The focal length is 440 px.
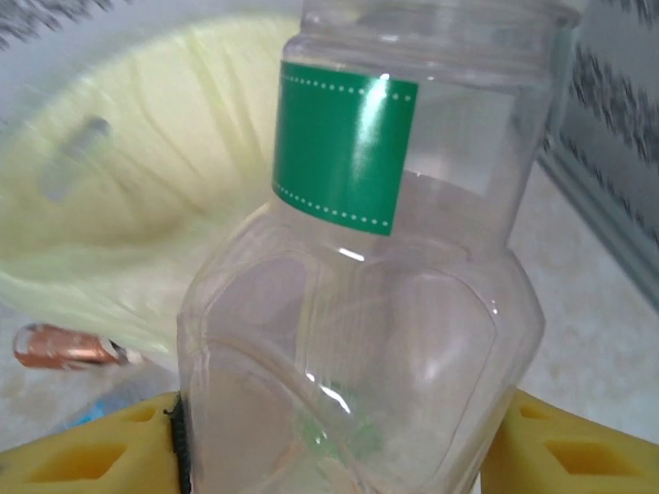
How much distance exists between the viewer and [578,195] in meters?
0.542

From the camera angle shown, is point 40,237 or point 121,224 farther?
point 121,224

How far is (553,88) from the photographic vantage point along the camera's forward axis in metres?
0.591

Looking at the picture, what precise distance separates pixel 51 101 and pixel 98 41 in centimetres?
17.1

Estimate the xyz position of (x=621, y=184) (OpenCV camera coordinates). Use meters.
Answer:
(0.361, -0.078, 0.531)

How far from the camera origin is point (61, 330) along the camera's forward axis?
531 mm

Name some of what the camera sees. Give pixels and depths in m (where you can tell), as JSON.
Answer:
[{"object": "clear green-labelled bottle", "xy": [355, 271]}, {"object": "bin", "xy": [111, 238], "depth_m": 0.379}]

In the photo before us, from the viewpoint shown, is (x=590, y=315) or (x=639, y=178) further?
(x=639, y=178)

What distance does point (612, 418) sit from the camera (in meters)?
0.373

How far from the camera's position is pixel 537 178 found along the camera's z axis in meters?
0.555

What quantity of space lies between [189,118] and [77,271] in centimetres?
24.8

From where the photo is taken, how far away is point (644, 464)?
6.2 cm

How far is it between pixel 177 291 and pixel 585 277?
0.427 meters

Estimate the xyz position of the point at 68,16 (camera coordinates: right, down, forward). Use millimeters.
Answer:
(-271, -240, 451)

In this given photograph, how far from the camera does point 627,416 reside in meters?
0.370

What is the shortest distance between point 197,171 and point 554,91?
19.17 inches

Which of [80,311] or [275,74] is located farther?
[275,74]

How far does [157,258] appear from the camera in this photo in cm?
20.0
